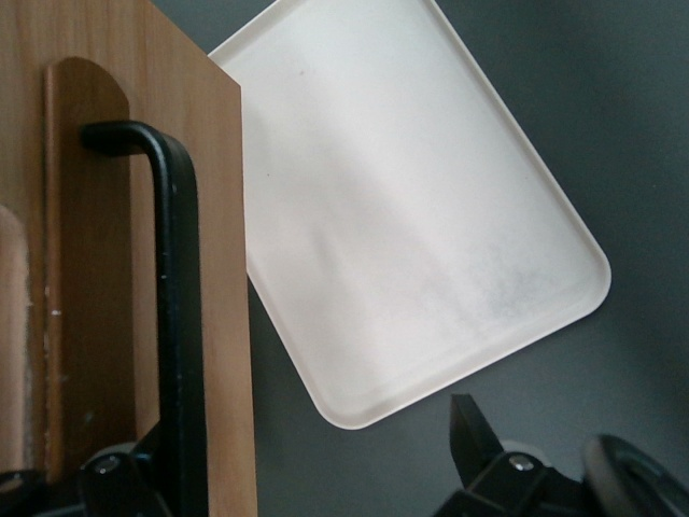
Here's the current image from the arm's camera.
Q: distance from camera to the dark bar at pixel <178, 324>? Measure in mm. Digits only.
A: 115
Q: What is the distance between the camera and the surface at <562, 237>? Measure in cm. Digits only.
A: 33.5
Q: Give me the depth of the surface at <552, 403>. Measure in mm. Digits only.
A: 334
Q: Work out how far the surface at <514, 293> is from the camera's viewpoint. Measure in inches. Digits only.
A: 13.5
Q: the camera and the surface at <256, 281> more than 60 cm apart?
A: no
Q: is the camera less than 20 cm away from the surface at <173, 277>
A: yes
